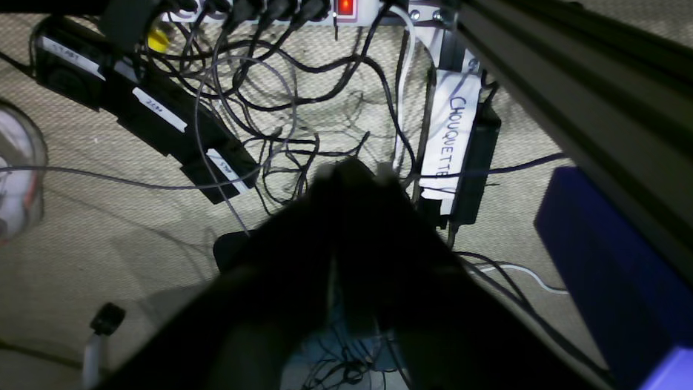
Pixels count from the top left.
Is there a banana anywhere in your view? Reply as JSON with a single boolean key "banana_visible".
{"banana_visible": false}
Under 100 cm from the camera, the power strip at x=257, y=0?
yes
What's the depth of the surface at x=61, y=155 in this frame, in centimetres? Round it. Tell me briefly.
Maybe 69 cm.
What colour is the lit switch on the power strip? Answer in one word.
Red
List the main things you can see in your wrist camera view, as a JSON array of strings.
["power strip", "tangled cables", "black power adapters", "handwritten label", "metal beam", "blue object", "carpet"]
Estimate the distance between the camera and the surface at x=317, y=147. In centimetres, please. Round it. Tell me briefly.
67 cm or so.
